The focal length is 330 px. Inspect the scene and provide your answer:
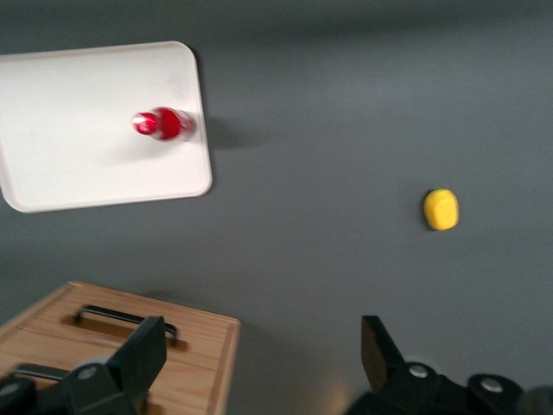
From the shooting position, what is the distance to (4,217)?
24.08 inches

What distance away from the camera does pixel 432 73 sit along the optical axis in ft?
1.922

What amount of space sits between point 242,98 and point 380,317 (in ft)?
1.686

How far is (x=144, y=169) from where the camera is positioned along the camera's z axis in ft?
1.977

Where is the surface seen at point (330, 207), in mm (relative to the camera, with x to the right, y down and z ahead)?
(95, -1, 633)

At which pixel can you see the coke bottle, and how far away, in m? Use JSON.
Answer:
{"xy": [162, 124], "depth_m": 0.443}

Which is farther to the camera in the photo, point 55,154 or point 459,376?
point 459,376

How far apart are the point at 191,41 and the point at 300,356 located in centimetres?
64.2

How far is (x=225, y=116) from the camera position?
1.933ft

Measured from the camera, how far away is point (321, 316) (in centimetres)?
68.3

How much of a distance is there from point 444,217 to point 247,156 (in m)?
0.376

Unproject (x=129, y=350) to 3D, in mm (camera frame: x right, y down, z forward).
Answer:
(-51, 48, 111)

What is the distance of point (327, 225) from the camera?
0.641 metres

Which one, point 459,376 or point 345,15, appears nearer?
point 345,15

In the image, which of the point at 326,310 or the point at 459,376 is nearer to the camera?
the point at 326,310

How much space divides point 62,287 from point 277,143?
47.6cm

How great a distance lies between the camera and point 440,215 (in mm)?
603

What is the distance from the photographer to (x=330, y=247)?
2.136ft
